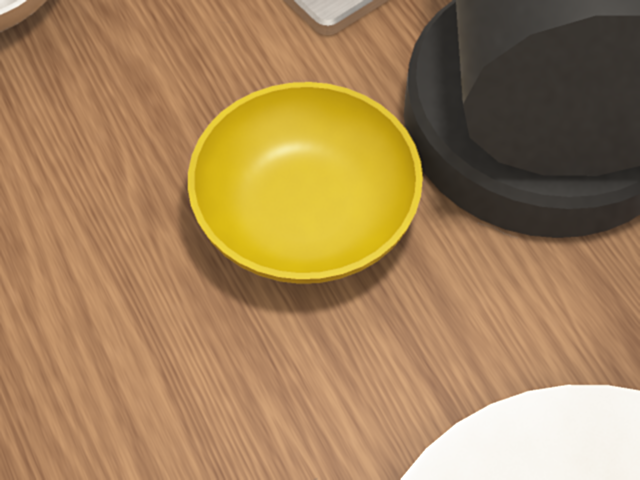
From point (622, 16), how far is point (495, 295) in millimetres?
155

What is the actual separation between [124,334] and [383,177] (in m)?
0.15

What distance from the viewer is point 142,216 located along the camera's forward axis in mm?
507

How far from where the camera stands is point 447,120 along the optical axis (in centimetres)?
49.3

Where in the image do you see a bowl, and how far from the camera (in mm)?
(305, 182), 512 mm

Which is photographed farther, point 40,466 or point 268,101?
point 268,101

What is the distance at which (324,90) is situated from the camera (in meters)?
0.51

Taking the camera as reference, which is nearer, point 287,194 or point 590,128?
point 590,128

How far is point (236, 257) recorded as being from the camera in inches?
18.19

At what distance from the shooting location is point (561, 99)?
422 mm

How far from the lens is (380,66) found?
0.55 meters

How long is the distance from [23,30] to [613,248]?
334 millimetres

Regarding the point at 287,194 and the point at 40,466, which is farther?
the point at 287,194

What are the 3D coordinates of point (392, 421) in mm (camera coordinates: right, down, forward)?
(32, 80, 455)

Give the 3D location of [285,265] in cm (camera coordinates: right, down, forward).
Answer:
(-1.6, 1.2, 48.5)

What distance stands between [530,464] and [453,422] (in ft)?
0.13

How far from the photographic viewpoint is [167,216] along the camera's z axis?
19.97 inches

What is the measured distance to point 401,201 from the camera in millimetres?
493
